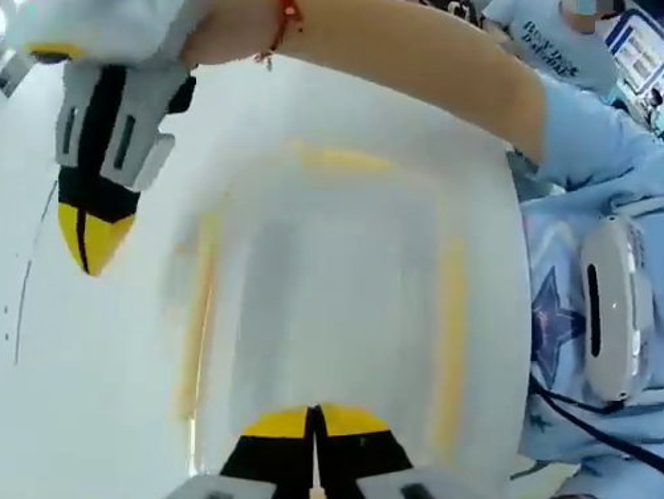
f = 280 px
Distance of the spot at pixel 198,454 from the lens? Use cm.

About 15.2 centimeters.

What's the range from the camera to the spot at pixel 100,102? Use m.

It's about 0.087 meters away.

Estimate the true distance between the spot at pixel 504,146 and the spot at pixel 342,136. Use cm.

~21.5 centimeters

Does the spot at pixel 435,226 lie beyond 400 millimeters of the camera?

No

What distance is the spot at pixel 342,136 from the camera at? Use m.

0.257 meters from the camera.

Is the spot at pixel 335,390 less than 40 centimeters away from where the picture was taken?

Yes

